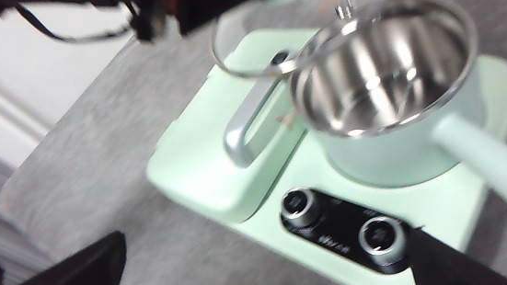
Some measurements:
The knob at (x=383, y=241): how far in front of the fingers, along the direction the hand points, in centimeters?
Something like 17.4 cm.
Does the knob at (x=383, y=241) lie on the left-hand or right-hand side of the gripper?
That's right.
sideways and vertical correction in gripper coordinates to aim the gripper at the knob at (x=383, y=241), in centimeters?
Move 9.1 cm to the right and 11.8 cm down.
